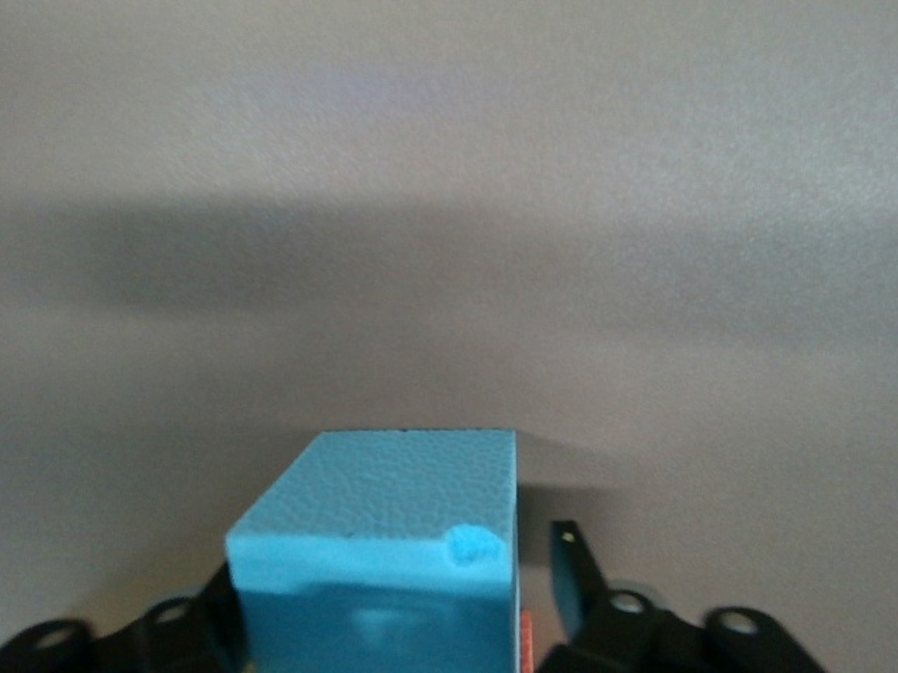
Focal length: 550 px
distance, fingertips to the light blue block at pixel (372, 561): 60 mm
